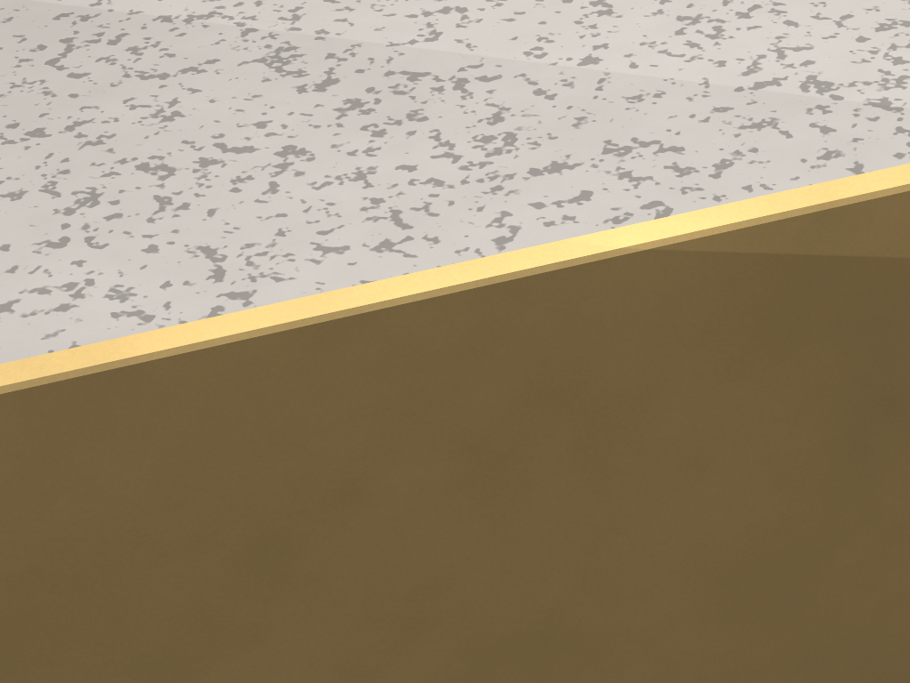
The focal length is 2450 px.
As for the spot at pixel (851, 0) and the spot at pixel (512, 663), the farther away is the spot at pixel (851, 0).
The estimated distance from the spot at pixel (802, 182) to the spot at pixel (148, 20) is 352 millimetres.
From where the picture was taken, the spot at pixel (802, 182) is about 950 millimetres away.
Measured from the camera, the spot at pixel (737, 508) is 543 millimetres away.
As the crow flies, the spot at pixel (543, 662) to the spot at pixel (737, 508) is 57 millimetres.
